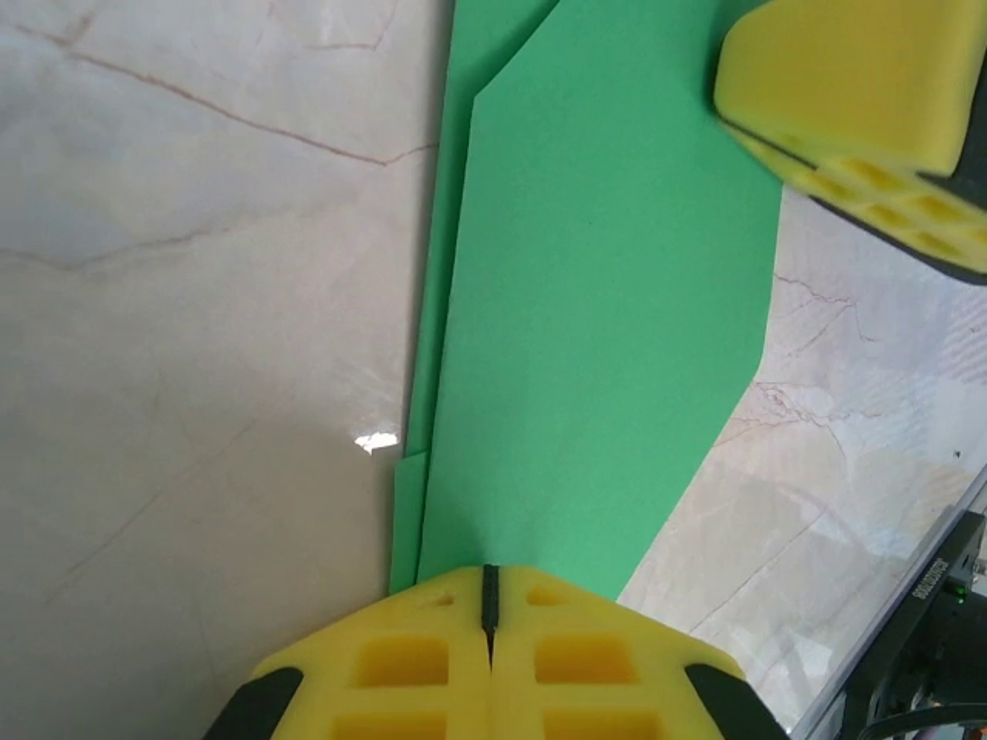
- finger-to-green paper seen at (x=614, y=242) gap (centimetres): 6
